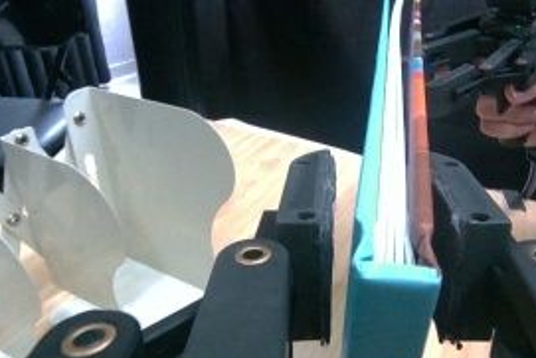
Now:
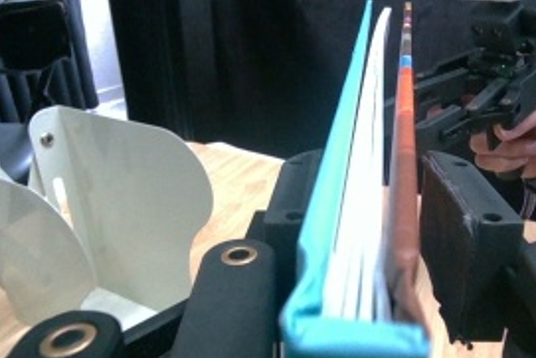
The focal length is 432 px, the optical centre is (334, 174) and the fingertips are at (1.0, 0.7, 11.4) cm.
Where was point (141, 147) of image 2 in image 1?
[165, 126]
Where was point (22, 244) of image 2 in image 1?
[59, 215]
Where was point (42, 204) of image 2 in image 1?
[78, 179]
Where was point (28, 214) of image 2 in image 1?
[65, 188]
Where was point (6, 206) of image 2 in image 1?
[45, 180]
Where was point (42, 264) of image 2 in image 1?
[76, 233]
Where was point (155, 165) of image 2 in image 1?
[178, 143]
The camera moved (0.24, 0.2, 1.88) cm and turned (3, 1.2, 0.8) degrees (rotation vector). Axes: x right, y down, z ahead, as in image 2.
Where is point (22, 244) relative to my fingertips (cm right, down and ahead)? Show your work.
In image 1: (59, 215)
Lens distortion: small
With the camera's turn undone = (59, 215) rotated by (-3, -1.2, -0.8) degrees = (45, 243)
Parallax in x = 45 - 22 = 23 px
Pixels from centre = 45 - 334 = -289 px
Depth = (focal length · move right - pixels from centre · move ahead) / parallax = (432 · 0.24 - (-289) · 1.88) / 23 = (103.68 - (-543.32)) / 23 = 647 / 23 = 28.1 cm
Right of the camera ≈ -20.5 cm
Down from the camera ≈ 4.6 cm
From the fingertips = (right, down, depth) - fingertips = (-20.5, 4.6, 28.1) - (1.0, 0.7, 11.4) = (-21.5, 3.9, 16.7) cm
Between the fingers? no
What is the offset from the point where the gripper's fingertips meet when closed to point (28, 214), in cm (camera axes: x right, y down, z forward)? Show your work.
In image 1: (65, 188)
Lens distortion: small
With the camera's turn undone = (65, 188) rotated by (-3, -1.2, -0.8) degrees = (52, 215)
Parallax in x = 52 - 28 = 24 px
Pixels from centre = 52 - 334 = -282 px
Depth = (focal length · move right - pixels from centre · move ahead) / parallax = (432 · 0.24 - (-282) · 1.88) / 24 = (103.68 - (-530.16)) / 24 = 633.84 / 24 = 26.4 cm
Right of the camera ≈ -18.9 cm
Down from the camera ≈ 2.5 cm
From the fingertips = (right, down, depth) - fingertips = (-18.9, 2.5, 26.4) - (1.0, 0.7, 11.4) = (-19.9, 1.8, 15.0) cm
Between the fingers? no
